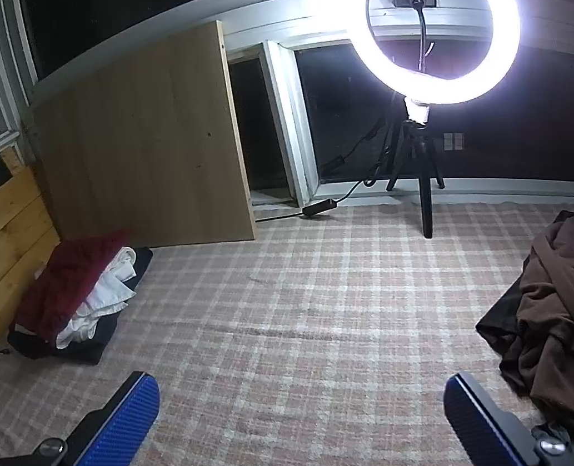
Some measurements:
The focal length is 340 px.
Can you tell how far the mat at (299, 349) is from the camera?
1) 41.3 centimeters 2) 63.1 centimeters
1
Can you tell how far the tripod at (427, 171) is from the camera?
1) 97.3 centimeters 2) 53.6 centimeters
2
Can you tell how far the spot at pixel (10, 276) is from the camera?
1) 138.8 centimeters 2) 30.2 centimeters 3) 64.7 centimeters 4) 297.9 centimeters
3
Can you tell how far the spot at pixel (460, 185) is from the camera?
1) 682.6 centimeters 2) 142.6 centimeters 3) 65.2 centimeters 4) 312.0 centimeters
3
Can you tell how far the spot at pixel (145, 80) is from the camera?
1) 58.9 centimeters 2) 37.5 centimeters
1
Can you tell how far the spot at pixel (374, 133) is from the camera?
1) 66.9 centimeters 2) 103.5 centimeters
1
